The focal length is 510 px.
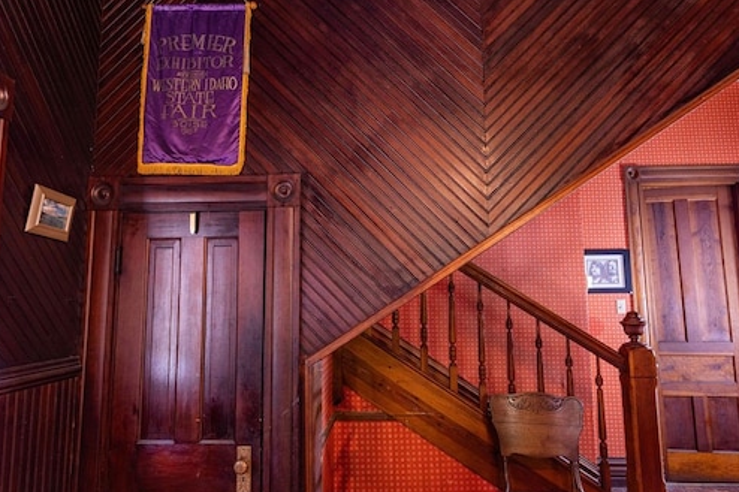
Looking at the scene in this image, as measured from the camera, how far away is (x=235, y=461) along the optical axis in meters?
2.32

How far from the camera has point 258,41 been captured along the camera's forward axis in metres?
2.54

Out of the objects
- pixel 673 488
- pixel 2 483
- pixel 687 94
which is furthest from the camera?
pixel 673 488

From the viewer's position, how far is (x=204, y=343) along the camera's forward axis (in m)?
2.41

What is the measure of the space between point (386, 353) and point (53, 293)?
2109 millimetres

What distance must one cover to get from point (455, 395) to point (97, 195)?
8.14 feet

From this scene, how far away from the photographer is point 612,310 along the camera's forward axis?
4.89m

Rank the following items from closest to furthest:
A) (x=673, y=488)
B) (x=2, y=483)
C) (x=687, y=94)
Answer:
(x=2, y=483) < (x=687, y=94) < (x=673, y=488)

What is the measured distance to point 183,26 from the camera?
2526 millimetres

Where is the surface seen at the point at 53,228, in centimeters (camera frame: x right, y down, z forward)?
(-136, -8, 217)

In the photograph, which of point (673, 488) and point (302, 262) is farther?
point (673, 488)

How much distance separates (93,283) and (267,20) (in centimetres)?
155

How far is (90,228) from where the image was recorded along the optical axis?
96.2 inches

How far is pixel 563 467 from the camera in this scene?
333cm

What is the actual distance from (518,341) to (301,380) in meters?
2.64

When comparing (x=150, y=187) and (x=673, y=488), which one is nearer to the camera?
(x=150, y=187)

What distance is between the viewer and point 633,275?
487cm

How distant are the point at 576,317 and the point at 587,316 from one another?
21cm

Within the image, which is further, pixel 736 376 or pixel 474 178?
pixel 736 376

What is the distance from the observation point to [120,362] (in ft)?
7.90

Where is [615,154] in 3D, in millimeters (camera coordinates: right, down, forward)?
(1086, -405, 2262)

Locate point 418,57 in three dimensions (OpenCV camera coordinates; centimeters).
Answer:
(24, -92, 248)

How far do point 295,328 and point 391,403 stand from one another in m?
1.46
